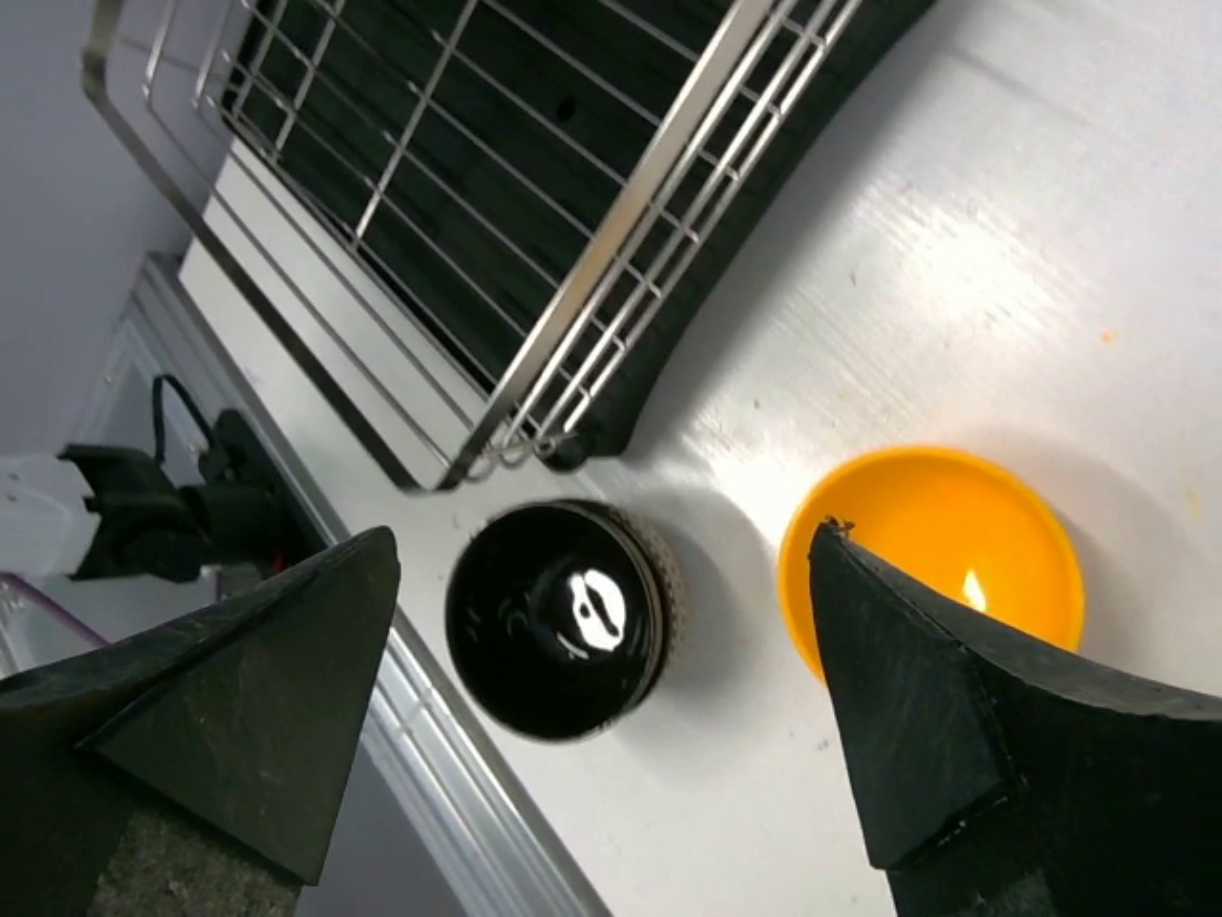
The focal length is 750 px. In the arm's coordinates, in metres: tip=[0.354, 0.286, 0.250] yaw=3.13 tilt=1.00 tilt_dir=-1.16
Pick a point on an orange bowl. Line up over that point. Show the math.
Orange bowl: pixel (948, 516)
Where the gripper would land: (866, 500)
Offset right in the picture ≈ 0.029 m
Offset up in the picture ≈ -0.007 m
Picture right, in the arm's axes = (cos(yaw), sin(yaw)) = (cos(3.13), sin(3.13)) = (-1.000, 0.012)
Picture up, in the arm's axes = (-sin(yaw), cos(yaw)) = (-0.012, -1.000)
Move = offset right * picture right + offset up * picture up = 0.029 * (-1.000, 0.012) + (-0.007) * (-0.012, -1.000) = (-0.029, 0.007) m
Goal = tip + move = (0.354, 0.286) + (-0.029, 0.007) = (0.325, 0.293) m
Distance to move = sqrt((-0.029)^2 + 0.007^2) = 0.030 m
Lined up to begin with (within 0.02 m)? 0.030 >= 0.02, so no
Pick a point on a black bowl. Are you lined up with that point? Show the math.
Black bowl: pixel (562, 600)
Where the gripper would land: (866, 500)
Offset right in the picture ≈ -0.163 m
Offset up in the picture ≈ -0.060 m
Picture right, in the arm's axes = (cos(yaw), sin(yaw)) = (cos(3.13), sin(3.13)) = (-1.000, 0.012)
Picture up, in the arm's axes = (-sin(yaw), cos(yaw)) = (-0.012, -1.000)
Move = offset right * picture right + offset up * picture up = -0.163 * (-1.000, 0.012) + (-0.060) * (-0.012, -1.000) = (0.164, 0.058) m
Goal = tip + move = (0.354, 0.286) + (0.164, 0.058) = (0.518, 0.344) m
Distance to move = sqrt(0.164^2 + 0.058^2) = 0.174 m
Lined up (within 0.02 m)? 0.174 >= 0.02, so no
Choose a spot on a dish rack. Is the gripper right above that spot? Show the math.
Dish rack: pixel (541, 172)
Where the gripper would land: (866, 500)
Offset right in the picture ≈ -0.182 m
Offset up in the picture ≈ 0.176 m
Picture right, in the arm's axes = (cos(yaw), sin(yaw)) = (cos(3.13), sin(3.13)) = (-1.000, 0.012)
Picture up, in the arm's axes = (-sin(yaw), cos(yaw)) = (-0.012, -1.000)
Move = offset right * picture right + offset up * picture up = -0.182 * (-1.000, 0.012) + 0.176 * (-0.012, -1.000) = (0.180, -0.178) m
Goal = tip + move = (0.354, 0.286) + (0.180, -0.178) = (0.534, 0.108) m
Distance to move = sqrt(0.180^2 + (-0.178)^2) = 0.253 m
Lined up (within 0.02 m)? 0.253 >= 0.02, so no
